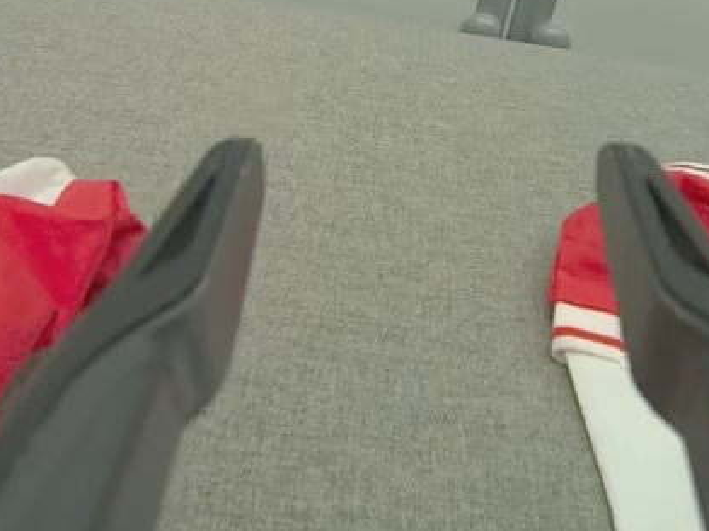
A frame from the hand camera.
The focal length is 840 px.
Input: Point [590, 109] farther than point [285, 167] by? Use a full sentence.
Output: Depth-wise, point [590, 109] exceeds point [285, 167] by 7.0cm.
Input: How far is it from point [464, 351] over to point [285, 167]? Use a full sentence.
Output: Point [464, 351] and point [285, 167] sit about 10.5cm from each other.
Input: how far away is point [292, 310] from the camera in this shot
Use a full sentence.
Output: The depth of point [292, 310] is 26.6cm.
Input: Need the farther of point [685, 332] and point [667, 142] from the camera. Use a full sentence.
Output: When point [685, 332] and point [667, 142] are compared by camera distance, the farther is point [667, 142].
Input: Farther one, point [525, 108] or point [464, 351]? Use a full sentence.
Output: Of point [525, 108] and point [464, 351], the one sitting further away is point [525, 108].
